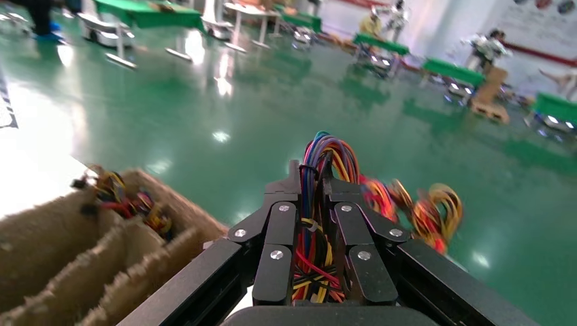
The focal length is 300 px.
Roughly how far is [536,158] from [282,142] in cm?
337.1

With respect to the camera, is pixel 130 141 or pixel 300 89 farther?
pixel 300 89

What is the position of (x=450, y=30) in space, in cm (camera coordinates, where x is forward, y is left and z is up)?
(644.2, -348.7, 297.9)

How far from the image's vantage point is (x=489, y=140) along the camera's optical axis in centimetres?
400.4

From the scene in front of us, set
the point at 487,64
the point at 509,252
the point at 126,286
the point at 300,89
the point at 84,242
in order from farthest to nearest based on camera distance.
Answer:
1. the point at 487,64
2. the point at 300,89
3. the point at 509,252
4. the point at 84,242
5. the point at 126,286

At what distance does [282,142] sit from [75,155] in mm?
1639

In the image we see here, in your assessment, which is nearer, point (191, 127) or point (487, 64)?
point (191, 127)

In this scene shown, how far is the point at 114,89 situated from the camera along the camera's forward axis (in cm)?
309.8

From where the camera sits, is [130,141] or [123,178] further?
[130,141]

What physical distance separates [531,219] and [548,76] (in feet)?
16.321

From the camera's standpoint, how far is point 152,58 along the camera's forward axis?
161.59 inches

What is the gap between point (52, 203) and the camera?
0.476m

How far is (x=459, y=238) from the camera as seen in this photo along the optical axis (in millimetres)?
2231

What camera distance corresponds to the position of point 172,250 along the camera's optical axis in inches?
19.45

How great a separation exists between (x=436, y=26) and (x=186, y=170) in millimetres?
6696

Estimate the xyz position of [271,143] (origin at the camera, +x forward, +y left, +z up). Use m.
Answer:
(2.778, 0.177, 0.215)

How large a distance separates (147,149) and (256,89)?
1.867m

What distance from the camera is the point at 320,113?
143.94 inches

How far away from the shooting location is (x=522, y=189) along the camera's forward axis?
306.0cm

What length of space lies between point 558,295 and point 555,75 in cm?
584.9

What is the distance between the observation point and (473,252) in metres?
2.139

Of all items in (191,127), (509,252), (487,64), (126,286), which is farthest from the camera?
(487,64)

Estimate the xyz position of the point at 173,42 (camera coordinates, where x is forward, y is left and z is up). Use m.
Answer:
(4.937, 1.957, 2.083)
